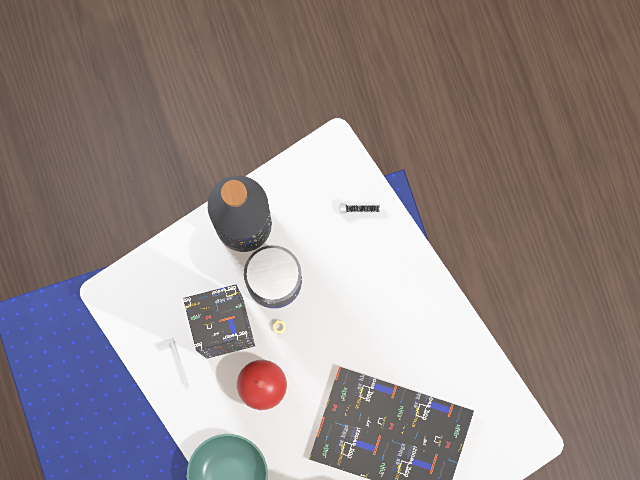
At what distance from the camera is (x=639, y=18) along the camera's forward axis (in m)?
3.245

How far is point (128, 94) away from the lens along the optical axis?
3223mm

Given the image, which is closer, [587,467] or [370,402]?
[370,402]

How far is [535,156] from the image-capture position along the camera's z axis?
10.544ft

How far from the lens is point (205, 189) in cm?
320.4

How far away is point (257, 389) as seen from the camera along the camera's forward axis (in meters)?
2.248

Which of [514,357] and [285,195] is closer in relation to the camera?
[285,195]

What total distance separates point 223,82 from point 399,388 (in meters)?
1.088

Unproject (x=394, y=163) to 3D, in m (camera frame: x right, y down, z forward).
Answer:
(0.138, -0.142, 3.211)

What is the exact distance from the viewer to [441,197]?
320.4 centimetres

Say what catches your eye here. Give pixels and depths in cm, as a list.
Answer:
- hex key [176, 357]: 230.7 cm
- bolt [357, 208]: 232.3 cm

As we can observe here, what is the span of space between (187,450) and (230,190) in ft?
1.424

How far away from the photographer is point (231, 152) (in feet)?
10.537

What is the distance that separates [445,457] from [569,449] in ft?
3.010

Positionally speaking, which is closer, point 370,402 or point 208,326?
point 208,326

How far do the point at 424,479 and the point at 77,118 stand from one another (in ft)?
4.030

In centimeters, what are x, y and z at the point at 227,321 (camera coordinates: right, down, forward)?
(-11.2, 9.9, 210.1)

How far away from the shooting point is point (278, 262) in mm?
2218
